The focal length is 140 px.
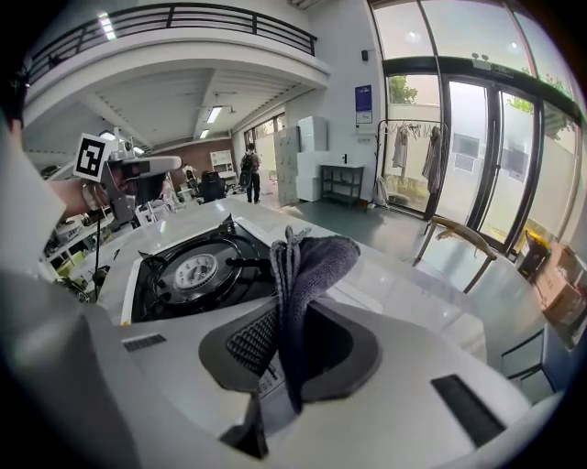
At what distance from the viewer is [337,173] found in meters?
2.55

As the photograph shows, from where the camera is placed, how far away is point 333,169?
2285mm

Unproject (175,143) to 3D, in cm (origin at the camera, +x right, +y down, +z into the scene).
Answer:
(-464.2, -341.3, 396.1)

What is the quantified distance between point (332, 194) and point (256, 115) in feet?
12.23

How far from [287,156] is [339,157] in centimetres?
117.8

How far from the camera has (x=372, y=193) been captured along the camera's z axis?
2132 mm

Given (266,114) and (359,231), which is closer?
(359,231)

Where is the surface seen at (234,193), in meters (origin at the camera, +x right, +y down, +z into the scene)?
(-2.341, -1.430, 5.179)

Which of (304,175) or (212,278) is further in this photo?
(304,175)

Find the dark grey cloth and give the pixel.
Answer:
(307, 265)

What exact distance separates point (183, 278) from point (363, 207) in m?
2.70

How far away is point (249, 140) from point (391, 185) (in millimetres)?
5435

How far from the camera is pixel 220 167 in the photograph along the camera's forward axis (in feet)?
17.64

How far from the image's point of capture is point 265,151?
4.47 metres

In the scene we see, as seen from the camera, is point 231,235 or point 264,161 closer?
point 231,235

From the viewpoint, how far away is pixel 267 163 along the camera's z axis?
181.40 inches

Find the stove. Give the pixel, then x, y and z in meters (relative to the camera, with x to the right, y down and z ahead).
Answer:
(196,270), at (-0.142, 0.060, 0.176)

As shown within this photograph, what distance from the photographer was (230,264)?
16.3cm

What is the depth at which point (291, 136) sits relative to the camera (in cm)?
262.8
